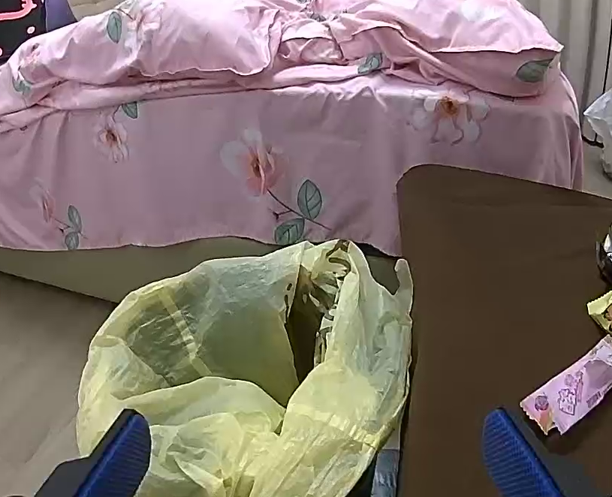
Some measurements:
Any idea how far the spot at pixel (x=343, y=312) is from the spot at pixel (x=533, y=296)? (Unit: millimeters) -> 149 millimeters
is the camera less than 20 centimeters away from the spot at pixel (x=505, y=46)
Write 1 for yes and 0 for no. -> 0
